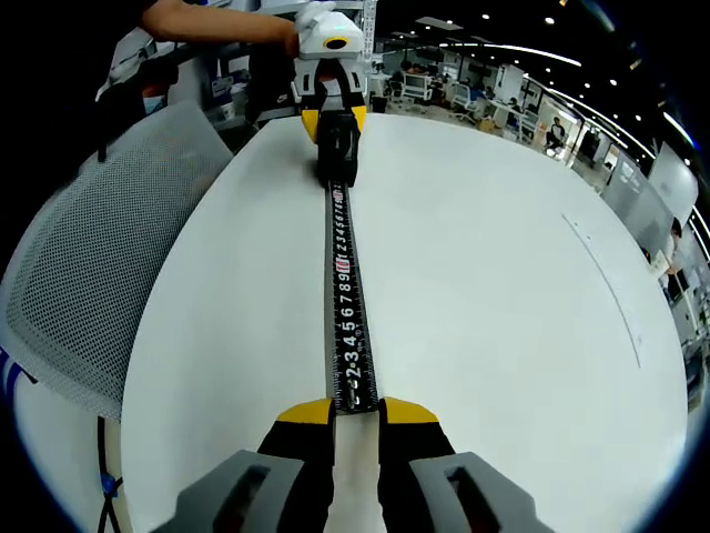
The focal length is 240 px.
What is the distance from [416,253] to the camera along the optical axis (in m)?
0.20

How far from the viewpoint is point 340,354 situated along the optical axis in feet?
0.44

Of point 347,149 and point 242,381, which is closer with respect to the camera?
point 242,381

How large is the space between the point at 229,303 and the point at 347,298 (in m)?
0.09

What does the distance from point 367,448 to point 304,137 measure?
46.2cm

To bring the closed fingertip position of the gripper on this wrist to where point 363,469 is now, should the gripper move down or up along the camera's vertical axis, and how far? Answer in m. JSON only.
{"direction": "down", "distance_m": 0.042}

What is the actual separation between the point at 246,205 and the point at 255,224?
43 millimetres

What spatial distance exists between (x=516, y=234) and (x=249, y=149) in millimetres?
450

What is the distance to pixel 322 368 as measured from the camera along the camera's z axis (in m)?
0.14

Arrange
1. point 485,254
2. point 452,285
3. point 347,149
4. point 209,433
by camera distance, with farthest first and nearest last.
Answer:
point 347,149
point 485,254
point 452,285
point 209,433

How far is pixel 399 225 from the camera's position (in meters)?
0.22

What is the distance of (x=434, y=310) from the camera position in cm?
16.5

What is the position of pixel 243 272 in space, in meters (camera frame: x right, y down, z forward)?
(-0.096, -0.008, 0.178)

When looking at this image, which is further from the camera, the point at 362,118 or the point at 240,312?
the point at 362,118

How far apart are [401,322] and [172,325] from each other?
0.594 feet

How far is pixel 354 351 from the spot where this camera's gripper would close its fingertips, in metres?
0.02

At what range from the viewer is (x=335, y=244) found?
0.19m

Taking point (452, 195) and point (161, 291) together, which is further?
point (452, 195)

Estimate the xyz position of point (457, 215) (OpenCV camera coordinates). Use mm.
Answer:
(106, -73, 233)

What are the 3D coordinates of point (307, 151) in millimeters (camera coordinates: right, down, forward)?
(-82, -207, 324)

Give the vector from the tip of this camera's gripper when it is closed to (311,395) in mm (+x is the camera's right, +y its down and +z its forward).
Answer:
(-33, 6, 1)

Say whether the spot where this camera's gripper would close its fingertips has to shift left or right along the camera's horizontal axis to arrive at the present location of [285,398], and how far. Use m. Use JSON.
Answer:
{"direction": "left", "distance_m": 0.049}

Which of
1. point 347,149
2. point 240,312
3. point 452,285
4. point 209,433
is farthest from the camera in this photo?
point 347,149

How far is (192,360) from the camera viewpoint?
131mm

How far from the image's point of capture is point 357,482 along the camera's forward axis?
0.10 metres

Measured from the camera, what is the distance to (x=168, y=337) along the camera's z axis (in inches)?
5.42

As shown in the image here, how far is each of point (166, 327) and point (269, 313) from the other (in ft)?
0.32
